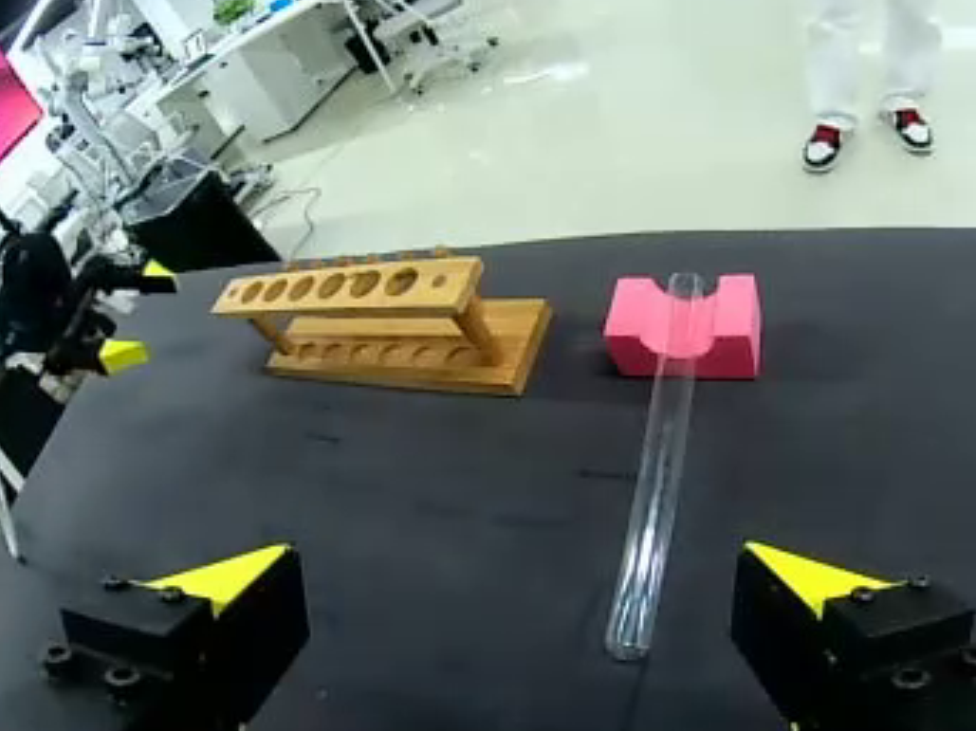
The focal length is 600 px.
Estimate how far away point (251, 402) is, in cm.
46.9
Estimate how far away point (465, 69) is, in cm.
298.6
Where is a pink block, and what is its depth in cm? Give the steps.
Pixel: (727, 319)
Endpoints: (604, 328), (758, 328)
Apparent span = 758 - 604 = 154 px
Real span ≈ 8.1 cm
Distance from the camera = focal length * real span / apparent span = 600 * 8.1 / 154 = 31.6 cm
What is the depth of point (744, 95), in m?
1.90
